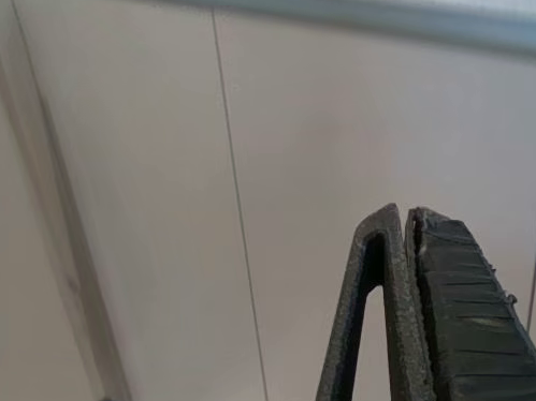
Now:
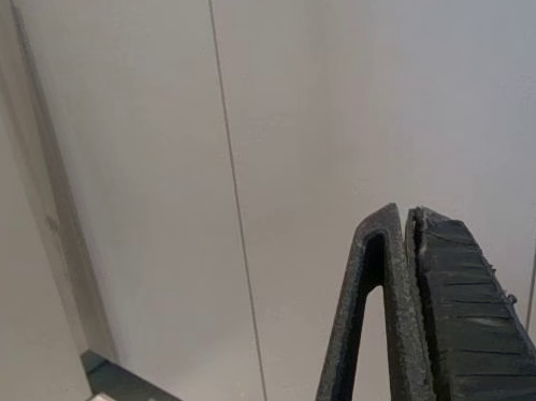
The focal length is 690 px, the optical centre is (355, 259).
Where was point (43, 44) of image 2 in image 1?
[67, 130]
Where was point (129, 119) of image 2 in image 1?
[147, 202]
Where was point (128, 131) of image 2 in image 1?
[146, 213]
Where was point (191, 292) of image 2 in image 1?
[205, 356]
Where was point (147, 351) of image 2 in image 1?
out of view
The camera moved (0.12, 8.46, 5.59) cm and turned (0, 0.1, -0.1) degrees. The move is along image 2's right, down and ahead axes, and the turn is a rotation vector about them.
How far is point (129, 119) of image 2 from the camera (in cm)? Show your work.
Match in image 1: (147, 202)
Lens distortion: small
With the camera's turn undone = (147, 202) rotated by (0, -0.1, 0.1) degrees = (146, 202)
Disparity in y = 202 - 119 = 83 px
Pixels from centre = 202 - 259 = -57 px
Depth = (focal length · move down - pixels from centre · move ahead) / disparity = (690 · 8.46 - (-57) · 5.59) / 83 = (5837.4 - (-318.63)) / 83 = 6156.03 / 83 = 74.2 cm
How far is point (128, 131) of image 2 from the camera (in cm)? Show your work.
Match in image 1: (146, 213)
Lens distortion: small
With the camera's turn undone = (146, 213) rotated by (0, -0.1, 0.1) degrees = (145, 213)
Disparity in y = 213 - 131 = 82 px
Pixels from centre = 213 - 259 = -46 px
Depth = (focal length · move down - pixels from centre · move ahead) / disparity = (690 · 8.46 - (-46) · 5.59) / 82 = (5837.4 - (-257.14)) / 82 = 6094.54 / 82 = 74.3 cm
